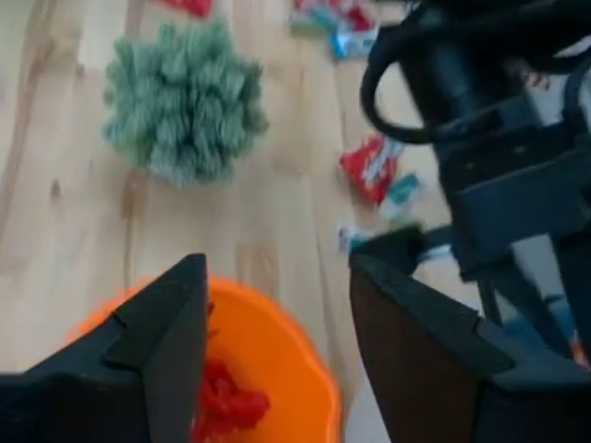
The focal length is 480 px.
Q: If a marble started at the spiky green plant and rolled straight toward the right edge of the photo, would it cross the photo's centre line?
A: yes
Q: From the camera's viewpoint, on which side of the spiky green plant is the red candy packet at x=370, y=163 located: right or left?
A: right
